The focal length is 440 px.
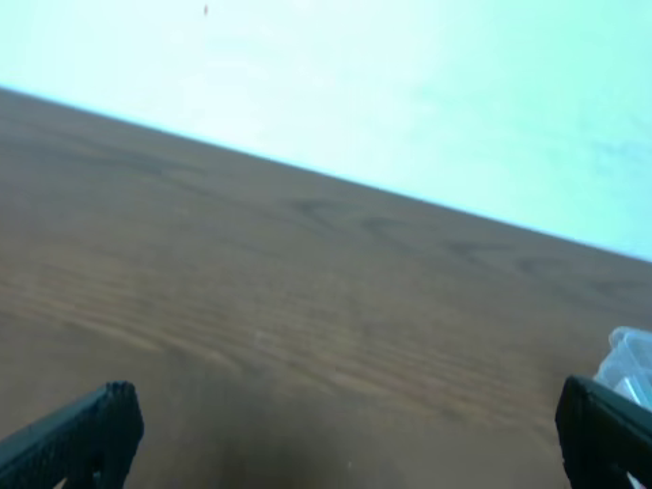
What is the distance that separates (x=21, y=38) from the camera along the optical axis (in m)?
0.559

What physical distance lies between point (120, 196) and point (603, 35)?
0.553m

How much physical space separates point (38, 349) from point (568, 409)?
34.0 cm

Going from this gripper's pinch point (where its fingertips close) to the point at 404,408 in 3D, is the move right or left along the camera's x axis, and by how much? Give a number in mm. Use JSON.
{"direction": "right", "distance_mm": 59}

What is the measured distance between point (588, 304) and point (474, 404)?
9.80 inches

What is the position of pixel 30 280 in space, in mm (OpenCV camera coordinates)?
(-237, 29, 359)

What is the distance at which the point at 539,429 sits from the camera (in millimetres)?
353

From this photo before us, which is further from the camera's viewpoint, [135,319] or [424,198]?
[424,198]

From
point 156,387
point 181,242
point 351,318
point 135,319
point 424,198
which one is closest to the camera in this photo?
point 156,387

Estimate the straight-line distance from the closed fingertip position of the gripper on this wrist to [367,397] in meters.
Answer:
0.262

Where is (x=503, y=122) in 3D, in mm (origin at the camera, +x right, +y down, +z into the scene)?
(221, -151, 541)

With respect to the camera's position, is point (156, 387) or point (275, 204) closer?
point (156, 387)

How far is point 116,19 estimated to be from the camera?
1.736 feet

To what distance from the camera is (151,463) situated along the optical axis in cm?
26.9

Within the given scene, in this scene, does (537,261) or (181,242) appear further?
(537,261)

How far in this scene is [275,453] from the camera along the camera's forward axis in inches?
11.48

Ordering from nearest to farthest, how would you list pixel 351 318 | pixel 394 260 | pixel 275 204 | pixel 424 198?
pixel 351 318 → pixel 394 260 → pixel 275 204 → pixel 424 198

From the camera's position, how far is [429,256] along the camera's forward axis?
0.515 meters

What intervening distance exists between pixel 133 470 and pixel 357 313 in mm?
220

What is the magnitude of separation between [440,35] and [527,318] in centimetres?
32.8

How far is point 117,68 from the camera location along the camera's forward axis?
56.5 cm

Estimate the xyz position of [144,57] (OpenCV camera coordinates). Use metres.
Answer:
(-0.225, -0.233, 0.552)

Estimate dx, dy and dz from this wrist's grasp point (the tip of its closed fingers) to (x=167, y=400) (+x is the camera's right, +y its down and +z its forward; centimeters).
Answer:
(-11.0, 7.3, 20.8)

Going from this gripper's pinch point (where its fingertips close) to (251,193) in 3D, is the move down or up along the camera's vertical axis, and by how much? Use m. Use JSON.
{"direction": "up", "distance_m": 0.095}

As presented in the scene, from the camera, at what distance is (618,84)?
49.9 cm

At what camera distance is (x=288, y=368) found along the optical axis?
0.347 metres

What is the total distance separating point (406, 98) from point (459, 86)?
6.4cm
